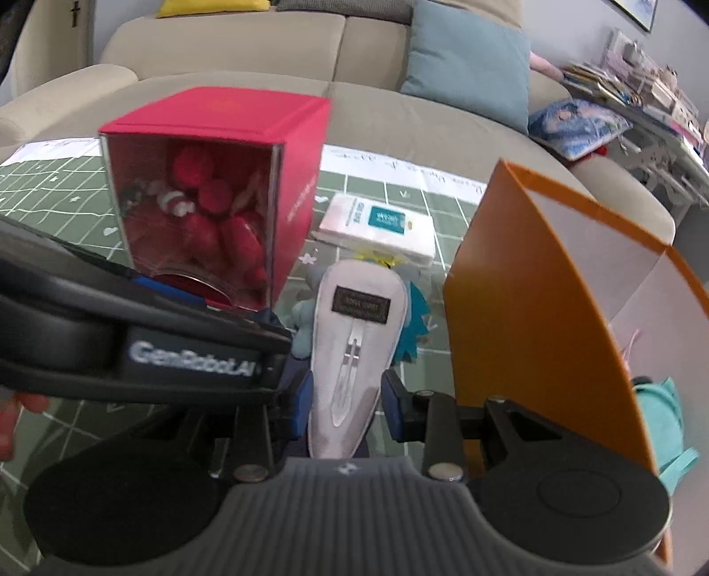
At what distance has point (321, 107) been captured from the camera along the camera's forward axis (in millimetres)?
184

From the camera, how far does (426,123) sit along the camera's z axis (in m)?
0.597

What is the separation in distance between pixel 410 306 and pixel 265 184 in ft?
0.355

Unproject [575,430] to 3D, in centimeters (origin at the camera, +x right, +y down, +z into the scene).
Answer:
(7.4, 4.3, 8.3)

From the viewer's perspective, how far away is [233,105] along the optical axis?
6.37 inches

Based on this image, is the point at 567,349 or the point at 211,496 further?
the point at 567,349

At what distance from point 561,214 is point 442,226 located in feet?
0.465

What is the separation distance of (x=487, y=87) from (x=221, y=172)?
0.994 metres

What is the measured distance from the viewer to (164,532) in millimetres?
36

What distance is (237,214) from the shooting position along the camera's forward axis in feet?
0.544

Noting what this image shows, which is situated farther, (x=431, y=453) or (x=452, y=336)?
(x=452, y=336)

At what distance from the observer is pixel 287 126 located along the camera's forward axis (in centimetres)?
14.5

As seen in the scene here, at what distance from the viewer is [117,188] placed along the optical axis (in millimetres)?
157

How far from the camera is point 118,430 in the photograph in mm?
133

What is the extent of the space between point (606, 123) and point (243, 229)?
3.643 feet

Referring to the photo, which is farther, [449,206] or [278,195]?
[449,206]

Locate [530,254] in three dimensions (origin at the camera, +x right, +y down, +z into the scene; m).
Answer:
(0.083, -0.020, 0.135)

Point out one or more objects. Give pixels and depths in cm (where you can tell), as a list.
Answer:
- tissue pack (381, 226): 27.3 cm
- teal bag (665, 421)
- small grey-blue plush (304, 319): 18.9 cm
- white zip pouch (355, 355): 17.8 cm
- open orange box (532, 310): 12.7 cm
